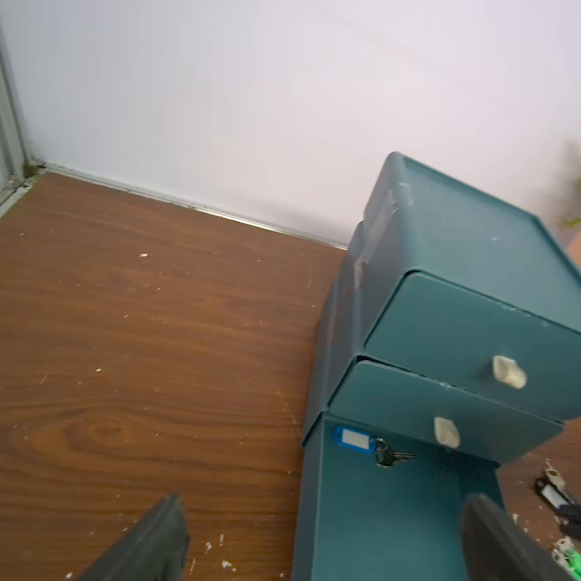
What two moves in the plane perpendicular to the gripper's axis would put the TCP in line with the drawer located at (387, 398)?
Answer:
Right 5.1 centimetres and down 8.1 centimetres.
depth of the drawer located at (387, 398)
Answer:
25.6 centimetres.
